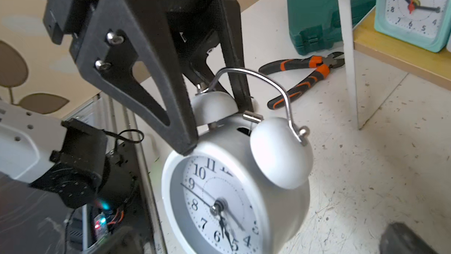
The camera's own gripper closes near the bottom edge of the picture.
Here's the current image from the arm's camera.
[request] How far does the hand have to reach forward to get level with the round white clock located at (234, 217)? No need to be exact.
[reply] 1 inch
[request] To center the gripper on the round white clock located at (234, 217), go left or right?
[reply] left
